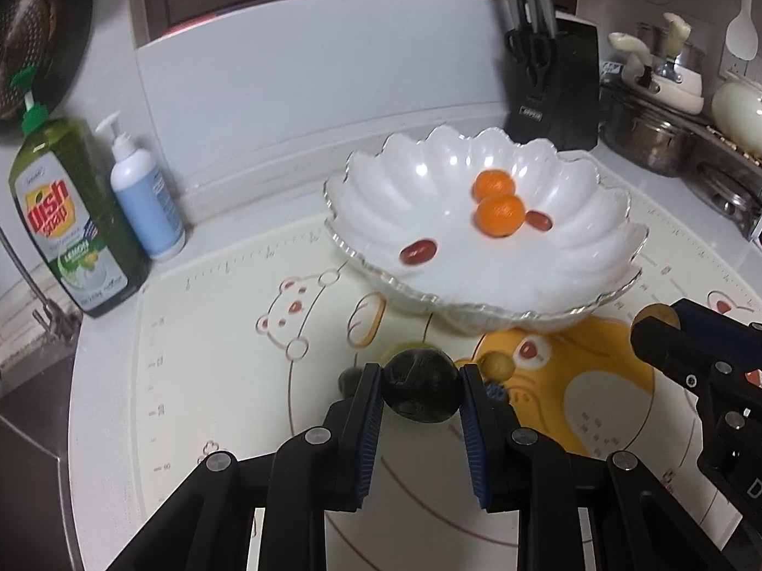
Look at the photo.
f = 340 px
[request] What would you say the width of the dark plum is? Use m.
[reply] 0.027 meters
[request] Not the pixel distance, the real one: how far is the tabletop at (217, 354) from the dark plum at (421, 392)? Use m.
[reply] 0.216 meters
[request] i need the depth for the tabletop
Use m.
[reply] 0.239 meters
